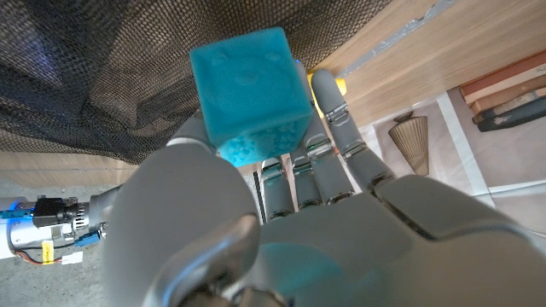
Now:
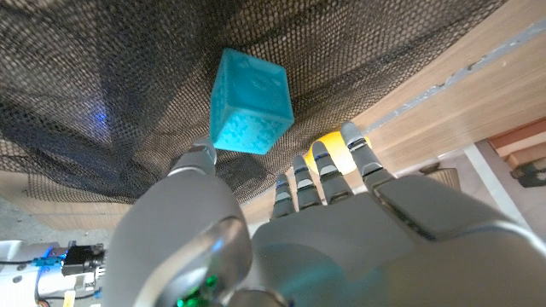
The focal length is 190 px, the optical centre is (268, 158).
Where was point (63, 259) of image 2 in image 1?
[32, 211]
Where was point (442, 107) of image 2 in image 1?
[419, 47]
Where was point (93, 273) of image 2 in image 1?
[70, 224]
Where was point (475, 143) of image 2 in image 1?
[447, 91]
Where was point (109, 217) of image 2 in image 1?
[84, 172]
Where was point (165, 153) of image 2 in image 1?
[128, 96]
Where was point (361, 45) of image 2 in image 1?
out of view
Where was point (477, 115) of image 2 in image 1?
[452, 58]
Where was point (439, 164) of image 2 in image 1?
[413, 112]
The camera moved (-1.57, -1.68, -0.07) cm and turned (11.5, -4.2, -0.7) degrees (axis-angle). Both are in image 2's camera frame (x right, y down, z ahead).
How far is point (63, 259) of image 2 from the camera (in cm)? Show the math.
Same point in image 1: (32, 211)
Lens distortion: small, but non-square pixels can throw off triangulation
Depth by eye ~ 24.5 cm
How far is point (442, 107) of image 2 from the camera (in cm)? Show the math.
Same point in image 1: (419, 47)
Lens distortion: small, but non-square pixels can throw off triangulation
Depth by eye ~ 25.2 cm
